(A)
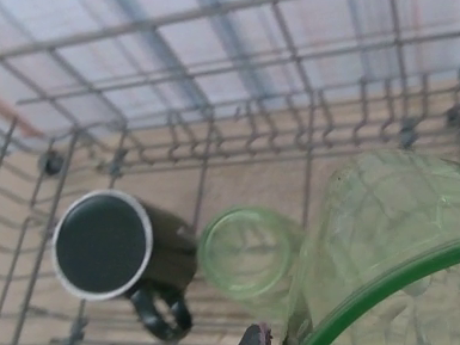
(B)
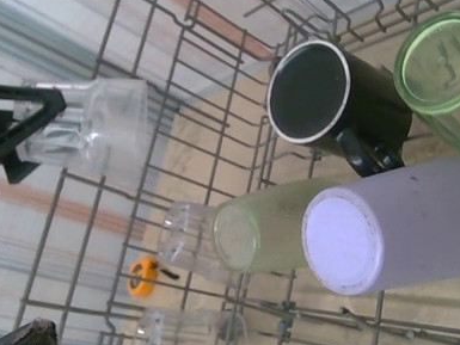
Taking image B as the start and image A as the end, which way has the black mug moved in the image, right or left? left
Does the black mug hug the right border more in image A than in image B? no
